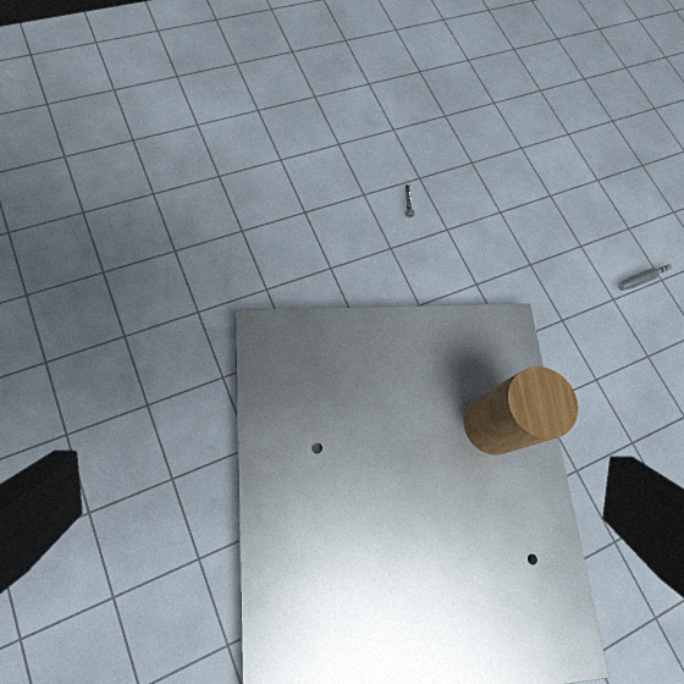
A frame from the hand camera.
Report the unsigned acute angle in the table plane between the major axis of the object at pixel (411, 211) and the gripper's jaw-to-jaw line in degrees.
88°
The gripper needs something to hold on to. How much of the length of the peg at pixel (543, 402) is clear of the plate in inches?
2.1 inches
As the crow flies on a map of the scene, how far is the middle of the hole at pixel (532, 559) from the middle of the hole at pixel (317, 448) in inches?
4.6 inches
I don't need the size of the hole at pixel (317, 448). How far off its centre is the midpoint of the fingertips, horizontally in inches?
1.2 inches
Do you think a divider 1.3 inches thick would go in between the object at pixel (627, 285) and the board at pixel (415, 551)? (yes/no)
yes
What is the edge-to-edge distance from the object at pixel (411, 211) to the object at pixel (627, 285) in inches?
5.2 inches
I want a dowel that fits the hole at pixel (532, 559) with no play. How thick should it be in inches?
0.2 inches
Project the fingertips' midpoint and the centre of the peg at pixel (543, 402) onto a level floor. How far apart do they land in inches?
4.3 inches
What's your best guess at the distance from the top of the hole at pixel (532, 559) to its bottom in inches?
0.3 inches
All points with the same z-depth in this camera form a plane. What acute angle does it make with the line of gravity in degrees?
69°
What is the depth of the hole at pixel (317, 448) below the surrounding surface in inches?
0.3 inches
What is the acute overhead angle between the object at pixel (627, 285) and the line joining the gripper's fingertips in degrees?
25°
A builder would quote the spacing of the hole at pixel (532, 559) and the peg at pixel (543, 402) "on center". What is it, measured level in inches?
2.6 inches
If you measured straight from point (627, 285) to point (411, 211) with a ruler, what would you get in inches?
5.5 inches
